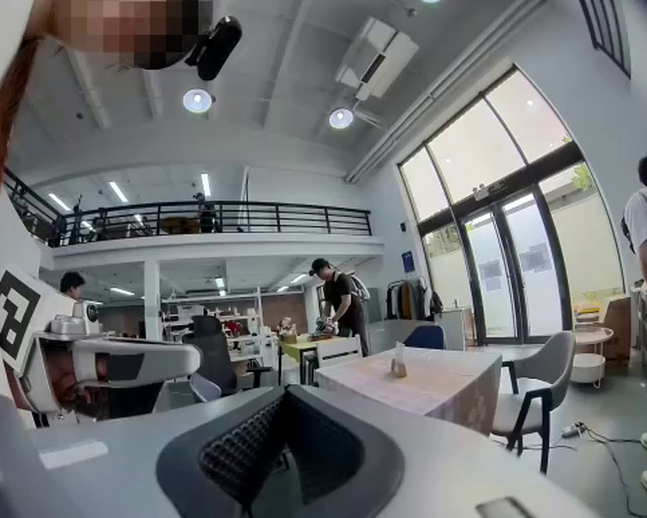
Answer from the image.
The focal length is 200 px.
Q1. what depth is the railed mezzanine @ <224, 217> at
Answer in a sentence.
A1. From the viewpoint of this photo, the railed mezzanine @ <224, 217> is 13.8 feet away.

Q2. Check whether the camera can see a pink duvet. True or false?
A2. False.

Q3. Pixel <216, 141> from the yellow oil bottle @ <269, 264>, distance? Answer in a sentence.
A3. I don't see the yellow oil bottle anywhere in the frame.

